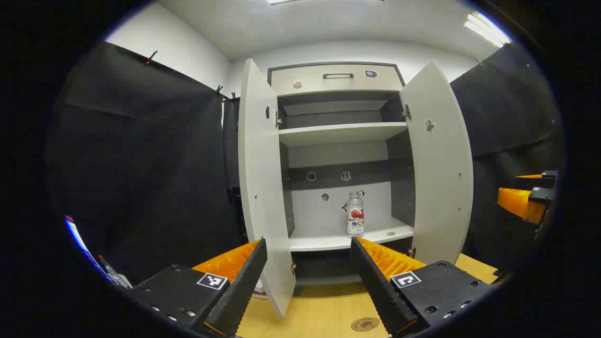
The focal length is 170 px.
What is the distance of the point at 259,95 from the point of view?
35.9cm

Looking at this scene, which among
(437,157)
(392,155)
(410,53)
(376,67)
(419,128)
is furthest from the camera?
(410,53)

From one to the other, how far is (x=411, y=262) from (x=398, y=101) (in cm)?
63.4

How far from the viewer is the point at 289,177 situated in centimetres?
72.5

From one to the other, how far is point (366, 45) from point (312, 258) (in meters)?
2.475

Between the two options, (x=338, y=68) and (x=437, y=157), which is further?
(x=338, y=68)

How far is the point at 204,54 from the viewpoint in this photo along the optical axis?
116.6cm

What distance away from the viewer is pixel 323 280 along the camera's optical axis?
0.519m

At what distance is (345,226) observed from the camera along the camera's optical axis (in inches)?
27.22

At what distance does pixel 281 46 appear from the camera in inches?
62.68

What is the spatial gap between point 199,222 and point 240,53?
2.177 m

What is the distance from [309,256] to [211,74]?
2.019 meters

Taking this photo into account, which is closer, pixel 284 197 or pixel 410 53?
pixel 284 197

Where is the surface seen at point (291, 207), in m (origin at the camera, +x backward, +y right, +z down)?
(-0.701, -0.040, 0.187)

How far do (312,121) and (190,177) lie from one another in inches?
28.64

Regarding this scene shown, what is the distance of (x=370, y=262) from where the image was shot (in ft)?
0.318

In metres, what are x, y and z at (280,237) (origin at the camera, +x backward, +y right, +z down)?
(-0.426, -0.056, 0.214)

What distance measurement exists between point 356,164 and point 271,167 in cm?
45.3

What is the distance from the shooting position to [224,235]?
0.939 meters

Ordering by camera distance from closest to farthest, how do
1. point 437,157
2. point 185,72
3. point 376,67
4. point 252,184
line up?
point 252,184, point 437,157, point 376,67, point 185,72

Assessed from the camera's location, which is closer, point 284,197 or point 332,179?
point 284,197

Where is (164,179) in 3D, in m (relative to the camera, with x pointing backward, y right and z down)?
(-0.630, -0.663, 0.063)

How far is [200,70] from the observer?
1188 millimetres
